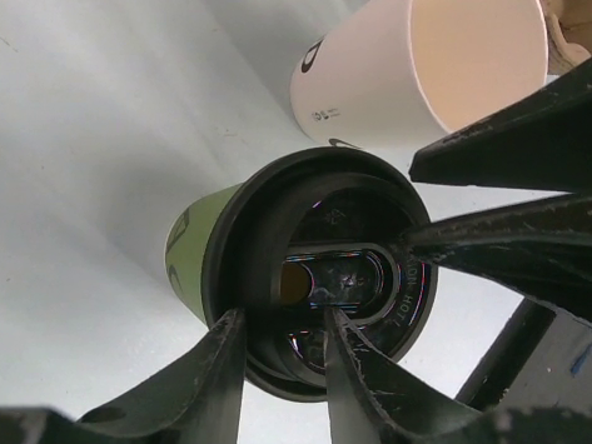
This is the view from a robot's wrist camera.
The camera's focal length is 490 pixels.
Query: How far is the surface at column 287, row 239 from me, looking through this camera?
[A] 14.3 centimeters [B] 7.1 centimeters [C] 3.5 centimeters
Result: [A] 14.3 centimeters
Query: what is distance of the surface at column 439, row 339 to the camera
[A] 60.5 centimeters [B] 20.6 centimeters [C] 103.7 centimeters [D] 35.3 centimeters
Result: [D] 35.3 centimeters
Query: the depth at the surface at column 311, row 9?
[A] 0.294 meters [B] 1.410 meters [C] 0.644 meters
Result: [A] 0.294 meters
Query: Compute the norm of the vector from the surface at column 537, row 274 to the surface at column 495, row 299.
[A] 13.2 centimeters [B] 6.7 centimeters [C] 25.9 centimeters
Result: [C] 25.9 centimeters
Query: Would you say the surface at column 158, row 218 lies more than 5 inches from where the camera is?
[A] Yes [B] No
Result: [A] Yes
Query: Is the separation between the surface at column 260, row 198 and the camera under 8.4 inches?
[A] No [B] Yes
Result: [B] Yes
